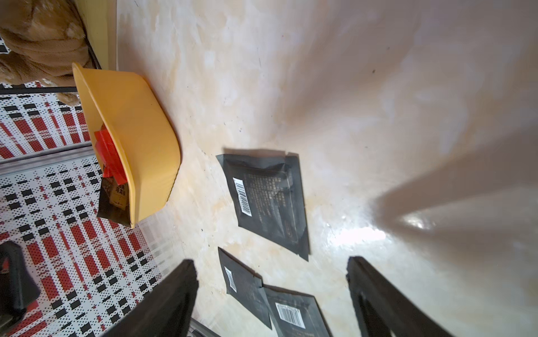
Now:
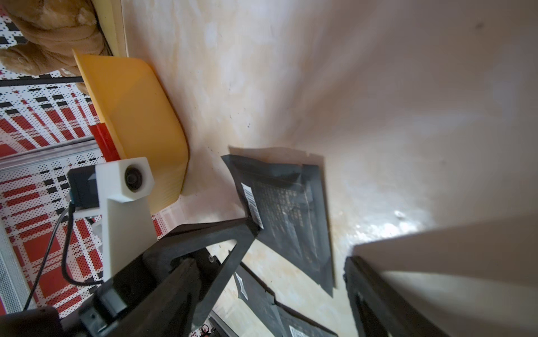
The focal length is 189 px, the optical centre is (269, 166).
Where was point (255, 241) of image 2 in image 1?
[244, 230]
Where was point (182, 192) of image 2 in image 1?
[169, 198]
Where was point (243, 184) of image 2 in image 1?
[234, 179]
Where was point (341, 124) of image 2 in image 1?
[309, 127]
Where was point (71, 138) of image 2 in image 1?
[40, 149]
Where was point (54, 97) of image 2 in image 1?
[25, 106]
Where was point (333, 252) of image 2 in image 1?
[307, 224]
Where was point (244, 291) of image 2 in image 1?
[233, 284]
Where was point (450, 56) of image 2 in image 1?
[364, 86]
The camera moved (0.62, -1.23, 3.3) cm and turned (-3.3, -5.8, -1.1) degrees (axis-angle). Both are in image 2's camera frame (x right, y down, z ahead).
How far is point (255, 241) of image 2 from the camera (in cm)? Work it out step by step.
Same point in image 1: (244, 230)
Lens distortion: small
Corrected for the turn = (244, 230) rotated by (3.3, 5.8, 1.1) degrees = (262, 217)
Parallax in y = 217 - 241 = -24 px
Pixels from centre = 217 - 166 = 51 px
Depth = (focal length * move down - pixels from centre * move ahead) / parallax = (189 * (-1.23) - 51 * 3.3) / (-24) = (-232.47 - 168.3) / (-24) = -400.77 / (-24) = 16.7 cm
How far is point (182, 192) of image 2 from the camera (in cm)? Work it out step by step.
Same point in image 1: (169, 198)
Lens distortion: small
Corrected for the turn = (169, 198) rotated by (3.3, 5.8, 1.1) degrees = (193, 184)
Parallax in x = 193 - 182 = 11 px
Pixels from centre = 193 - 269 = -76 px
Depth = (focal length * move right - pixels from centre * move ahead) / parallax = (189 * 0.62 - (-76) * 3.3) / 11 = (117.18 - (-250.8)) / 11 = 367.98 / 11 = 33.5 cm
